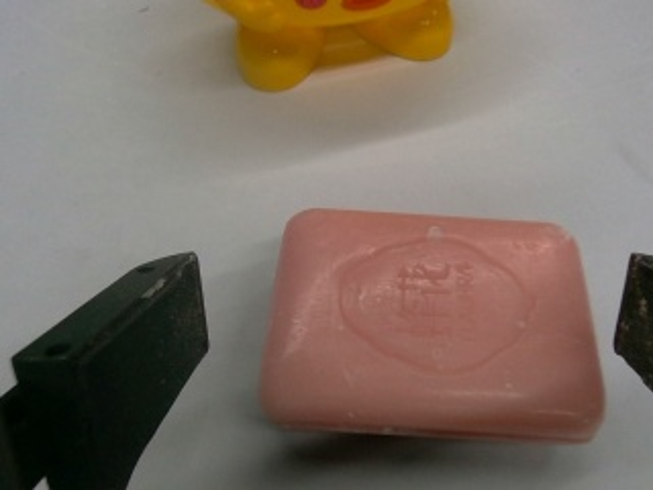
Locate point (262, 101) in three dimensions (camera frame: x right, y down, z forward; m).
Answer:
(-0.024, -0.054, 0.169)

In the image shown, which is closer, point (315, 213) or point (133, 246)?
point (315, 213)

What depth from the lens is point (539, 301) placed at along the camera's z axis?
0.10 metres

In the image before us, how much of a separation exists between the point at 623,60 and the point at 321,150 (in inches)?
5.32

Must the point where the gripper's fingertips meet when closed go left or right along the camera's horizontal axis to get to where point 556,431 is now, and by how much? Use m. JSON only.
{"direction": "right", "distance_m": 0.027}

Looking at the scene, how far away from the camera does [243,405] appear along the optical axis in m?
0.12

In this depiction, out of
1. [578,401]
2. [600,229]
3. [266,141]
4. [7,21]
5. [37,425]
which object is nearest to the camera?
[37,425]

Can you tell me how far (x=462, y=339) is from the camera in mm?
94

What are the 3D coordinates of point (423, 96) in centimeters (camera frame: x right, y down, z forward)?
(3.8, -5.7, 16.7)

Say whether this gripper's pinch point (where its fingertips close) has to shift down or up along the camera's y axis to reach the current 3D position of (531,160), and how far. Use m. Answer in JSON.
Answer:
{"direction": "up", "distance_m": 0.037}

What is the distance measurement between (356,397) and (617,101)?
0.16 metres

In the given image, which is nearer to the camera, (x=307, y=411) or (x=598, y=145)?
(x=307, y=411)

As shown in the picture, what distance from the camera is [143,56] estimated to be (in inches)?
7.21

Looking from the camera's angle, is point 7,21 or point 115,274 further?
point 7,21

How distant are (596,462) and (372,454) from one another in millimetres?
57

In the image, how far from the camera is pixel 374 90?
170 millimetres

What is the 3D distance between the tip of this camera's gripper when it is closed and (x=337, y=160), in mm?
59

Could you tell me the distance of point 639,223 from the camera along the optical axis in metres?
0.14

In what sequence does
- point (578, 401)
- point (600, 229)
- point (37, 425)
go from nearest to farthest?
point (37, 425) → point (578, 401) → point (600, 229)

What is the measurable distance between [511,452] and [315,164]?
10.6cm

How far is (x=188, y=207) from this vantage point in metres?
0.15

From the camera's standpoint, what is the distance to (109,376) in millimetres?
66

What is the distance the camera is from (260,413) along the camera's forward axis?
117 mm

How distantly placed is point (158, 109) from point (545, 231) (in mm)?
141

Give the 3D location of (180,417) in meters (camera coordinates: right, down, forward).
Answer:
(-0.038, 0.045, 0.118)

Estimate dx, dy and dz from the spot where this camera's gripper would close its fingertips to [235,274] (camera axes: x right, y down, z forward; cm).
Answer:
(-4.8, 0.2, 2.5)

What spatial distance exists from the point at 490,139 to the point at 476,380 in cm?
9.8
